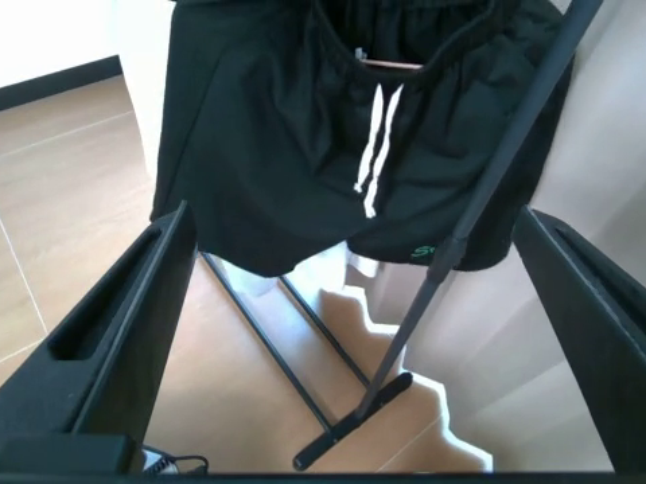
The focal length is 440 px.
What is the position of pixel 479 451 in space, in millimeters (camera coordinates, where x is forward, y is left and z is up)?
(1179, -430, -574)

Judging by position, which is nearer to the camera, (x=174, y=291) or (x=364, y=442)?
(x=174, y=291)

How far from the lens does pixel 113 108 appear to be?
5.896ft

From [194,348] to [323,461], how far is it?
1.578ft

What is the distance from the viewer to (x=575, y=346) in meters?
0.117

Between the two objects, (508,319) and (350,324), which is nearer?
(508,319)

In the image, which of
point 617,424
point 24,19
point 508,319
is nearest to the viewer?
point 617,424

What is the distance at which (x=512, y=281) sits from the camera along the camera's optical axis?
782 millimetres

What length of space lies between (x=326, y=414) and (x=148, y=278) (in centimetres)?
118.0

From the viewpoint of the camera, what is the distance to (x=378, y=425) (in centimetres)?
119.1

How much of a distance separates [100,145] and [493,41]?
163.2 cm

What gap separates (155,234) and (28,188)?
171.8 cm

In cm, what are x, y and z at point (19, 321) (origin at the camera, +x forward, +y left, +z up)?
(124.8, 88.4, -23.3)

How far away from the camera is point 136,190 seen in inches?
61.82

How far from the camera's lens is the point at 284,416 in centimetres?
118.0

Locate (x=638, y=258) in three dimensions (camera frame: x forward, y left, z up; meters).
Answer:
(0.572, -0.422, -0.023)

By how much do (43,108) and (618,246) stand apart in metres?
2.012

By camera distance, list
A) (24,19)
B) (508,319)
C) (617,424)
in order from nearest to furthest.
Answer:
(617,424), (508,319), (24,19)

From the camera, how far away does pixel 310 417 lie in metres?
1.184

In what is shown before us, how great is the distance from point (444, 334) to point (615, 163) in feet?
2.040

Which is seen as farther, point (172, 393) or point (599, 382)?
point (172, 393)

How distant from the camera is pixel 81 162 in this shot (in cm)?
161.7

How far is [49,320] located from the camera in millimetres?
1259
